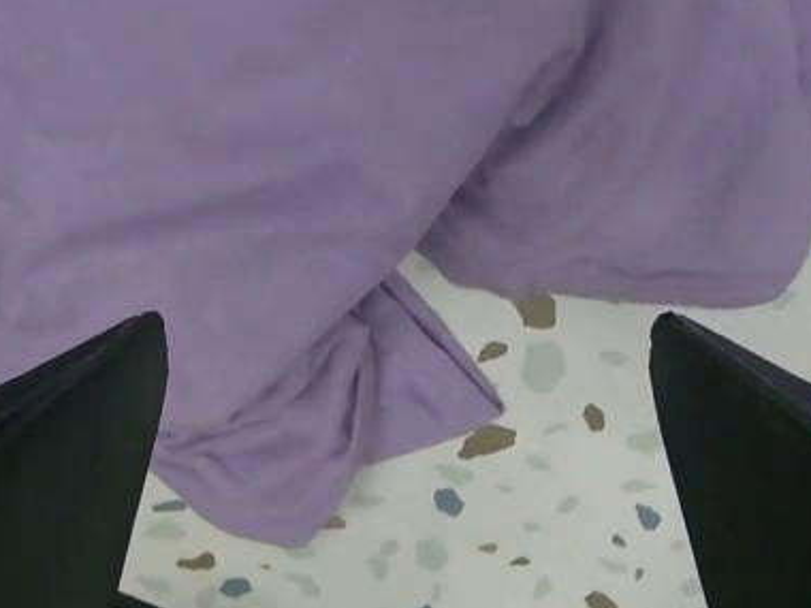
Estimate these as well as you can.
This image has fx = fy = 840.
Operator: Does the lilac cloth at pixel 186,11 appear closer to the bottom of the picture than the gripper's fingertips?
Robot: No.
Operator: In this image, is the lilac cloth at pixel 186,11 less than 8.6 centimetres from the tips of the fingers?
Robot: No.
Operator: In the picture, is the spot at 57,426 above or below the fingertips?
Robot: Below.
